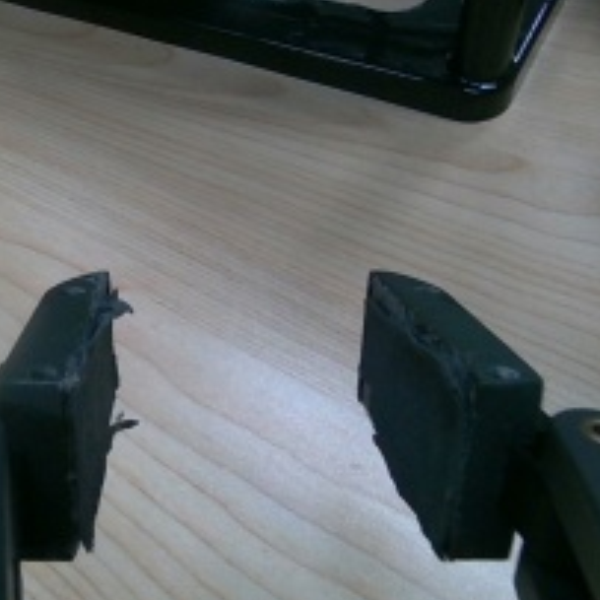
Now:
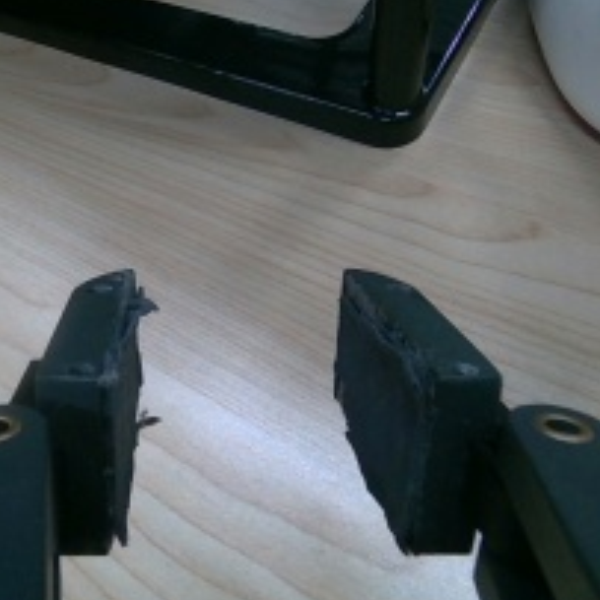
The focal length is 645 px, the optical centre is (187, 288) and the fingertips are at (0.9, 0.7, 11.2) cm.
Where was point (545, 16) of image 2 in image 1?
out of view
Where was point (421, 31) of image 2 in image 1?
out of view
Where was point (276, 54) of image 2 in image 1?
[351, 29]
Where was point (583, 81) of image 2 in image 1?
out of view
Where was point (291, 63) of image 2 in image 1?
[367, 37]
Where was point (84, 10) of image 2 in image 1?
out of view
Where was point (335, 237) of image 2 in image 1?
[421, 214]
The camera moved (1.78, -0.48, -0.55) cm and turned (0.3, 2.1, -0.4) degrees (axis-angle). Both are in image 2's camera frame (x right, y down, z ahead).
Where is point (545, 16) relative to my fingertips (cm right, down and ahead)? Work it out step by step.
Same point in image 1: out of view, so can't triangulate
Depth ~ 20.4 cm
Right of the camera = (x - centre x) * depth / focal length = (545 - 187) * 20.4 / 645 = 11.3 cm
Down from the camera = (y - centre y) * depth / focal length = (16 - 288) * 20.4 / 645 = -8.6 cm
Offset = (right, down, depth) - fingertips = (11.3, -8.6, 20.4) - (0.9, 0.7, 11.2) = (10.4, -9.3, 9.2) cm
Between the fingers? no
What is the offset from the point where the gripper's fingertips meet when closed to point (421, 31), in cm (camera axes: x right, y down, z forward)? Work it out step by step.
Same point in image 1: out of view, so can't triangulate
Depth ~ 18.4 cm
Right of the camera = (x - centre x) * depth / focal length = (421 - 187) * 18.4 / 645 = 6.7 cm
Down from the camera = (y - centre y) * depth / focal length = (31 - 288) * 18.4 / 645 = -7.3 cm
Offset = (right, down, depth) - fingertips = (6.7, -7.3, 18.4) - (0.9, 0.7, 11.2) = (5.8, -8.0, 7.2) cm
Between the fingers? no
